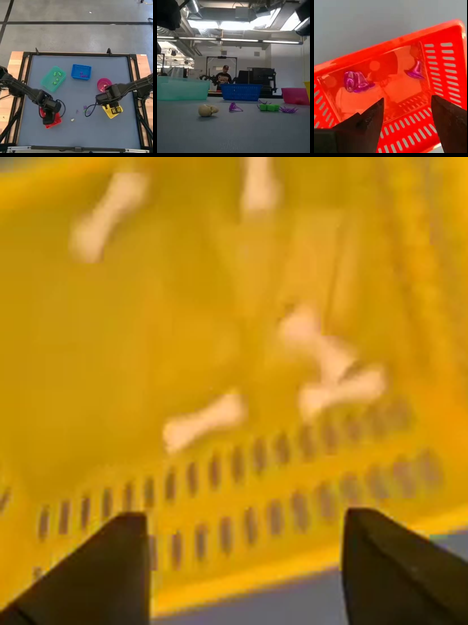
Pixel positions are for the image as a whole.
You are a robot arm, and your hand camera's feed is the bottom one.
Which one is closer to the lens, the spot at x=229, y=160 or the spot at x=1, y=196, in this image? Answer: the spot at x=1, y=196
What is the Euclidean distance between the spot at x=1, y=196 and the spot at x=10, y=553? Round it. Answer: 11 cm
Where along the depth axis is the spot at x=297, y=200, counting from the camera? Round it. Answer: 20 cm
Camera-to-spot at x=292, y=508 range? Round it. Answer: 20 cm
Depth estimate for the spot at x=10, y=553, please. Round it. Answer: 21 cm
Depth estimate for the spot at x=238, y=269, please. Round it. Answer: 21 cm
Is the spot at x=147, y=228 more distant from the camera than 30 cm? Answer yes or no. Answer: no
